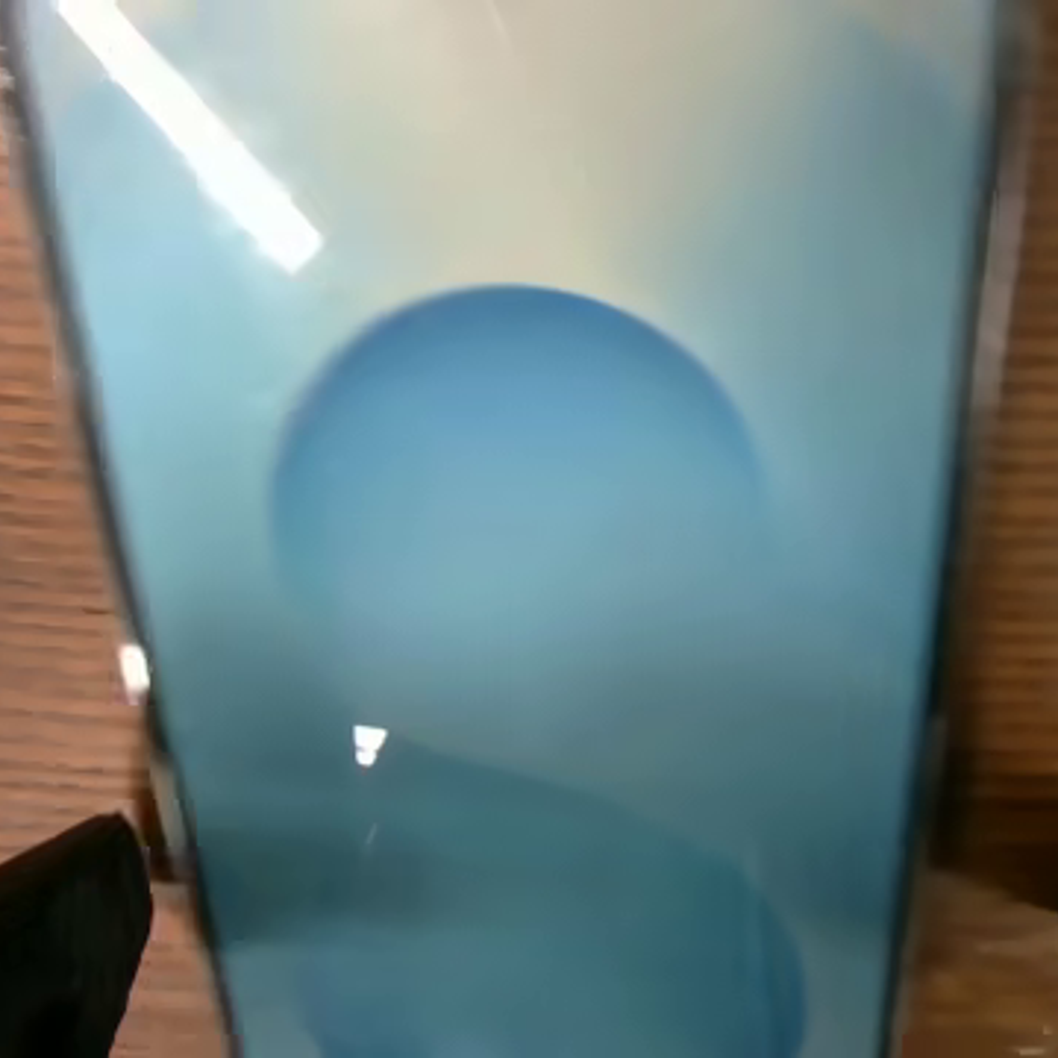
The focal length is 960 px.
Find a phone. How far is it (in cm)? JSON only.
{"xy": [518, 260], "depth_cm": 7.6}
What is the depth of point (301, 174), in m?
0.07
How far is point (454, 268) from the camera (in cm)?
7.6
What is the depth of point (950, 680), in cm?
9.0
